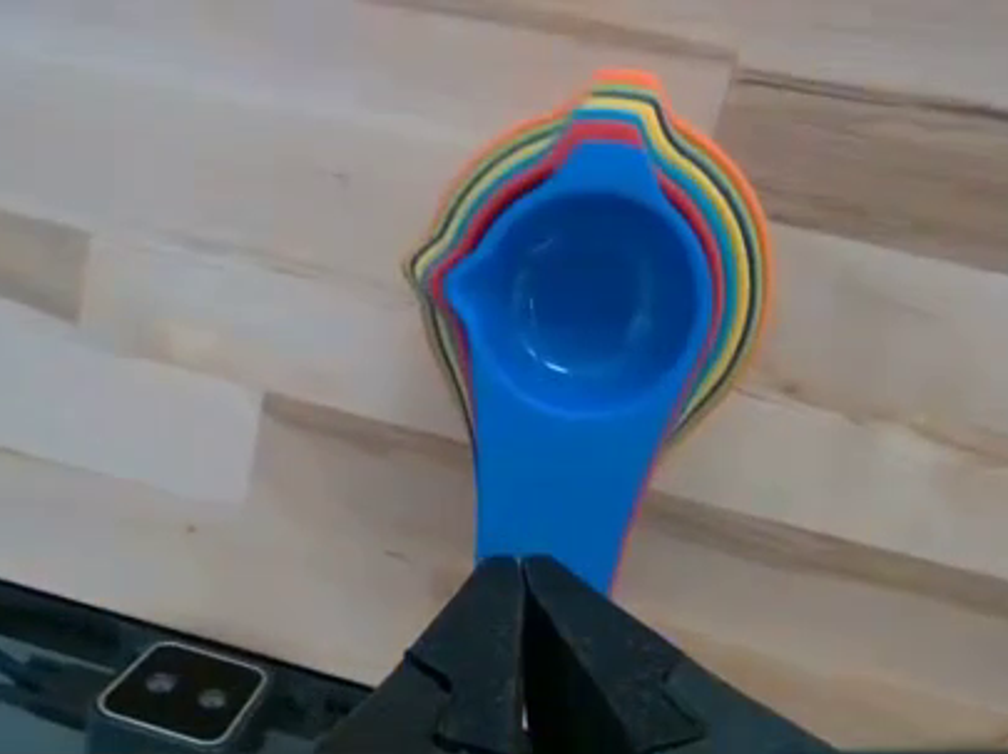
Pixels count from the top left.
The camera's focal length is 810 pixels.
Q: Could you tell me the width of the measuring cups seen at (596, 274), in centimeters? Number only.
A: 7.9
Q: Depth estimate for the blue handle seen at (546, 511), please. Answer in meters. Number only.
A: 0.194
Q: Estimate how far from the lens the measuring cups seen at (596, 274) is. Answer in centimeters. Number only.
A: 18.8
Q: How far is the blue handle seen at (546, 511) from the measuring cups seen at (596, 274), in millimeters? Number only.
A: 57
